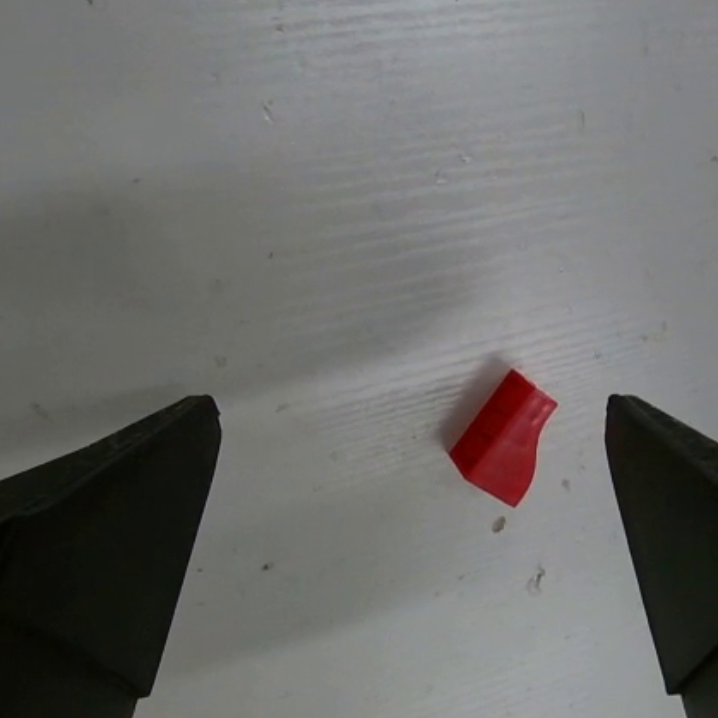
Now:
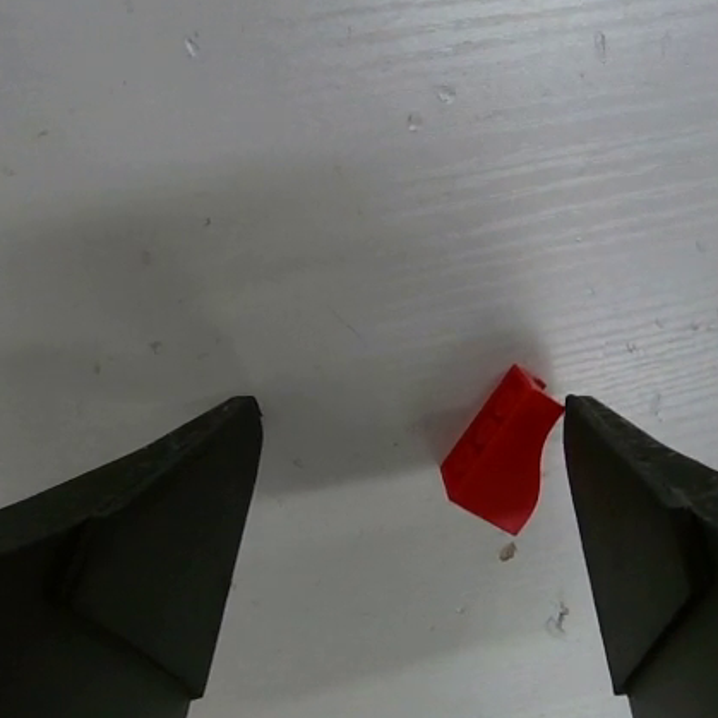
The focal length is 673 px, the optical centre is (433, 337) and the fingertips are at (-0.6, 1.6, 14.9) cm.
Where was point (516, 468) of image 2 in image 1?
[519, 455]
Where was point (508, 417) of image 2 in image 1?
[514, 412]
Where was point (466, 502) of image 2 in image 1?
[477, 483]
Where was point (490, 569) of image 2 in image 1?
[482, 539]
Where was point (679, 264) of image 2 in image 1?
[632, 287]
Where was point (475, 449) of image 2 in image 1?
[485, 439]
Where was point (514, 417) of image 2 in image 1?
[520, 412]
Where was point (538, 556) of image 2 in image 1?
[526, 526]
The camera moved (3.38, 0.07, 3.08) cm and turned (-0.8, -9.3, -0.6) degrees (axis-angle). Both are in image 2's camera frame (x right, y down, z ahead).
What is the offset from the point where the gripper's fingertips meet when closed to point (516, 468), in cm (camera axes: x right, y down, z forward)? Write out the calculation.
Same point in image 1: (519, 455)
Lens distortion: small
With the camera's turn undone = (519, 455) rotated by (0.8, 9.3, 0.6) degrees = (632, 451)
Disparity in x = 632 - 516 = 116 px
Pixels from centre = 632 - 433 = 199 px
Depth = (focal length * move right - pixels from centre * move ahead) / disparity = (673 * 3.38 - 199 * 3.08) / 116 = (2274.74 - 612.92) / 116 = 1661.82 / 116 = 14.3 cm
Right of the camera = (x - centre x) * depth / focal length = (516 - 433) * 14.3 / 673 = 1.8 cm
Down from the camera = (y - centre y) * depth / focal length = (468 - 337) * 14.3 / 673 = 2.8 cm
From the fingertips = (right, down, depth) - fingertips = (1.8, 2.8, 14.3) - (-0.6, 1.6, 14.9) = (2.4, 1.2, -0.6) cm
Between the fingers? maybe
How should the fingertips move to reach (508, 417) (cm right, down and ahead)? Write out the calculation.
Same point in image 1: (514, 412)
Lens distortion: small
With the camera's turn undone = (514, 412) rotated by (0.8, 9.3, 0.6) degrees = (627, 406)
Disparity in x = 627 - 508 = 119 px
Pixels from centre = 627 - 433 = 194 px
Depth = (focal length * move right - pixels from centre * move ahead) / disparity = (673 * 3.38 - 194 * 3.08) / 119 = (2274.74 - 597.52) / 119 = 1677.22 / 119 = 14.1 cm
Right of the camera = (x - centre x) * depth / focal length = (508 - 433) * 14.1 / 673 = 1.6 cm
Down from the camera = (y - centre y) * depth / focal length = (417 - 337) * 14.1 / 673 = 1.7 cm
From the fingertips = (right, down, depth) - fingertips = (1.6, 1.7, 14.1) - (-0.6, 1.6, 14.9) = (2.2, 0.1, -0.8) cm
Between the fingers? maybe
